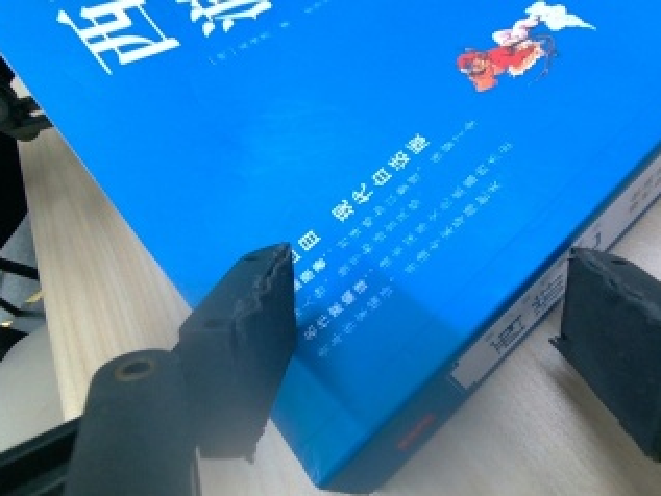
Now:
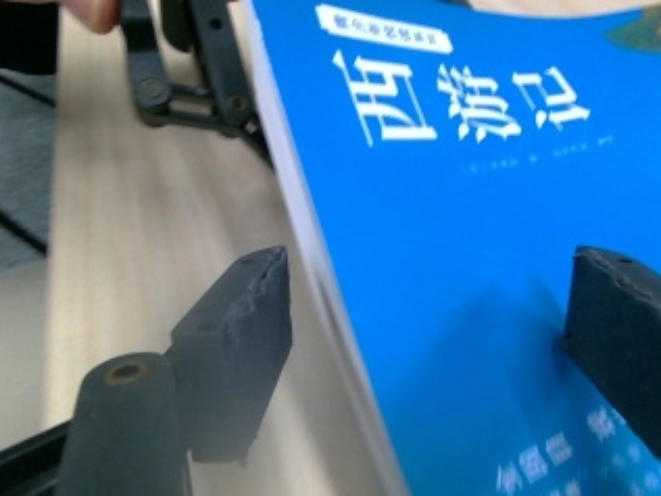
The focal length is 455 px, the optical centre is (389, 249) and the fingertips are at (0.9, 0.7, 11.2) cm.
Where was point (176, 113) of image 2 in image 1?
[26, 122]
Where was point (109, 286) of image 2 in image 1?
[82, 295]
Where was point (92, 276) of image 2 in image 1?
[69, 289]
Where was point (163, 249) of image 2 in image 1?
[110, 252]
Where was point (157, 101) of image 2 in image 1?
[0, 119]
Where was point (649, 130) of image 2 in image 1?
out of view
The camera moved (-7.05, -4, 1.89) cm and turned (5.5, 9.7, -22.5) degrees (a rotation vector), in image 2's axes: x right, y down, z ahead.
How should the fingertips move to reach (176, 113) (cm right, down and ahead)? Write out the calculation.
Match in image 1: (26, 122)
Lens distortion: small
Corrected for the turn = (26, 122) rotated by (-5.5, -9.7, 22.5) degrees = (-18, -7)
Disparity in x = -18 - 176 = -194 px
Pixels from centre = -18 - 389 = -407 px
Depth = (focal length * move right - pixels from centre * move ahead) / disparity = (455 * (-7.05) - (-407) * 1.89) / (-194) = (-3207.75 - (-769.23)) / (-194) = -2438.52 / (-194) = 12.6 cm
Right of the camera = (x - centre x) * depth / focal length = (176 - 389) * 12.6 / 455 = -5.9 cm
Down from the camera = (y - centre y) * depth / focal length = (113 - 249) * 12.6 / 455 = -3.8 cm
From the fingertips = (right, down, depth) - fingertips = (-5.9, -3.8, 12.6) - (0.9, 0.7, 11.2) = (-6.8, -4.5, 1.4) cm
Between the fingers? no
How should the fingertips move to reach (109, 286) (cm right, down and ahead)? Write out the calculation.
Match in image 1: (82, 295)
Lens distortion: small
Corrected for the turn = (82, 295) rotated by (-5.5, -9.7, 22.5) degrees = (-47, 192)
Disparity in x = -47 - 109 = -156 px
Pixels from centre = -47 - 389 = -436 px
Depth = (focal length * move right - pixels from centre * move ahead) / disparity = (455 * (-7.05) - (-436) * 1.89) / (-156) = (-3207.75 - (-824.04)) / (-156) = -2383.71 / (-156) = 15.3 cm
Right of the camera = (x - centre x) * depth / focal length = (109 - 389) * 15.3 / 455 = -9.4 cm
Down from the camera = (y - centre y) * depth / focal length = (286 - 249) * 15.3 / 455 = 1.2 cm
From the fingertips = (right, down, depth) - fingertips = (-9.4, 1.2, 15.3) - (0.9, 0.7, 11.2) = (-10.3, 0.5, 4.1) cm
Between the fingers? no
